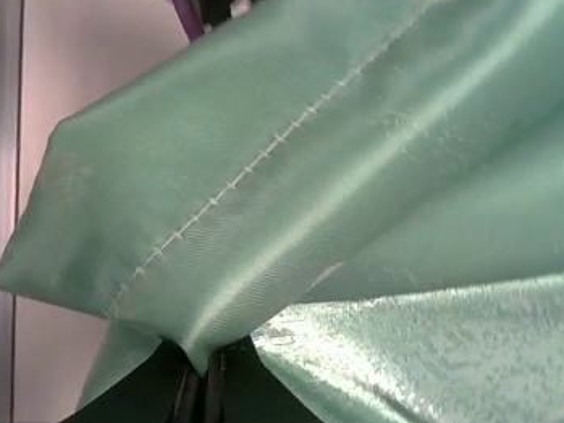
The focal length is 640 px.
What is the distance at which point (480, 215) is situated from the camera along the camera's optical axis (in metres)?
0.195

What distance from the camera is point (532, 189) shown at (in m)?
0.201

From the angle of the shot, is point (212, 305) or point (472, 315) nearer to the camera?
point (212, 305)

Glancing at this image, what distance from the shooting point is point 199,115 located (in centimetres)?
13.7

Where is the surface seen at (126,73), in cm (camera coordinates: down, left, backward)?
(-9.2, 10.4, -42.3)

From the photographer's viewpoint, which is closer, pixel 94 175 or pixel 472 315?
pixel 94 175

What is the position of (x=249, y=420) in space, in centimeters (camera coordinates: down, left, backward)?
(2.7, 0.4, -8.0)

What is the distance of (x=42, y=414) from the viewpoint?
0.379 meters

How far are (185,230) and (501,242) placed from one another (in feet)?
0.372

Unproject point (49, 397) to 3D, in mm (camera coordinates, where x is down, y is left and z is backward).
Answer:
(117, 146, -382)

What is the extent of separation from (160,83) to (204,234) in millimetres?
36

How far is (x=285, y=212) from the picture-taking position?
134 millimetres

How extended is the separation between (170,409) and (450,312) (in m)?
0.128

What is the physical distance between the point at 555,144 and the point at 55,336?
1.018 feet

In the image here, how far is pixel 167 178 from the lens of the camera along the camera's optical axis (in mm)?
131

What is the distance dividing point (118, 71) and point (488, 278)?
0.305 meters

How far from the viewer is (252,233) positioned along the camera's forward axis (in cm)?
12.9

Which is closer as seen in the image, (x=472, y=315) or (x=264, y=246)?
(x=264, y=246)

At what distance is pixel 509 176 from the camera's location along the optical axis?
7.78 inches

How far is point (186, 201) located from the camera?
129 millimetres

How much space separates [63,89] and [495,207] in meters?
0.311
